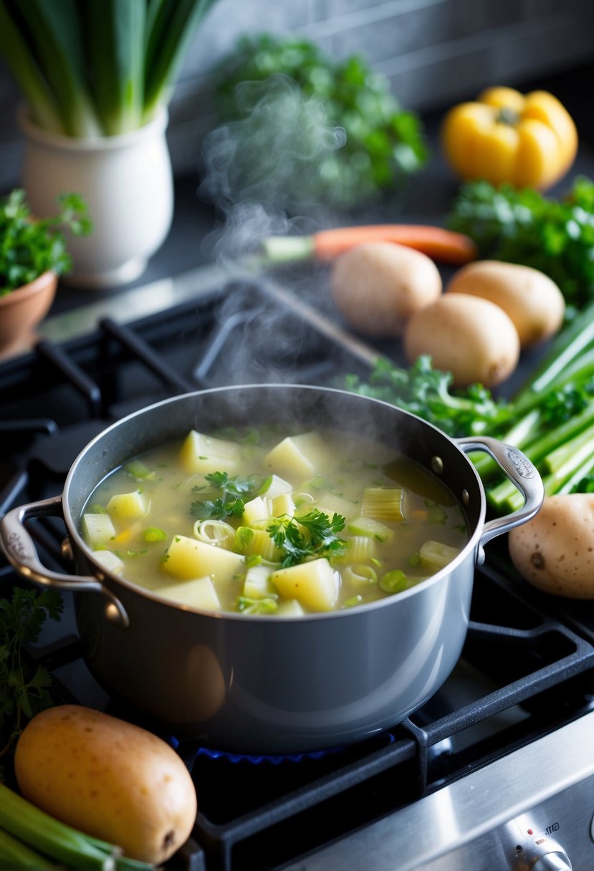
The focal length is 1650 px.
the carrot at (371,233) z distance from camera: 1.322 meters
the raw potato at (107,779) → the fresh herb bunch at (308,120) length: 0.660 meters
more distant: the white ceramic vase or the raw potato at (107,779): the white ceramic vase
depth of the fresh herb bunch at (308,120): 1.343 meters
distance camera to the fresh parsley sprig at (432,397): 1.109 meters
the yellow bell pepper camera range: 1.391 meters
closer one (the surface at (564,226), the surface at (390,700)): the surface at (390,700)
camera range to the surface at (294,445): 1.023 meters
